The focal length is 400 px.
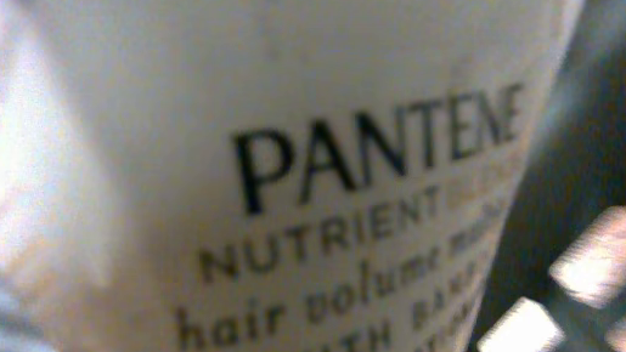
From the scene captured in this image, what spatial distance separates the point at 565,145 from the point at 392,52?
0.07m

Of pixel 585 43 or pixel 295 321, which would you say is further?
pixel 585 43

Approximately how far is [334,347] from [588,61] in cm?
9.1

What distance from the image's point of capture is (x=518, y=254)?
4.27 inches

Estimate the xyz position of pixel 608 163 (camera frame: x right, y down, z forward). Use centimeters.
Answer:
(7.2, -0.3, 9.5)

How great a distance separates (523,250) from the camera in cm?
10.8

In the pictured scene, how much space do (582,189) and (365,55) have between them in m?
0.08

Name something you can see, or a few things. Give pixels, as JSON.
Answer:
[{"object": "bottle", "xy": [291, 154]}]

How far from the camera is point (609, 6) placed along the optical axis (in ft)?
0.30

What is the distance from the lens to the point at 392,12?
5.9 centimetres

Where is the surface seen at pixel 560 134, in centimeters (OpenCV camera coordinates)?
(6.4, -1.1, 10.0)

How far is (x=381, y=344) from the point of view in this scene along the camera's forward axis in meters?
0.06

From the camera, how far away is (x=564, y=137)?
100 mm

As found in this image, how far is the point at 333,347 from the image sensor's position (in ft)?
0.20

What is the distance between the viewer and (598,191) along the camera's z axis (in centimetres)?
9.7

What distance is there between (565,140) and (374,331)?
0.07 m
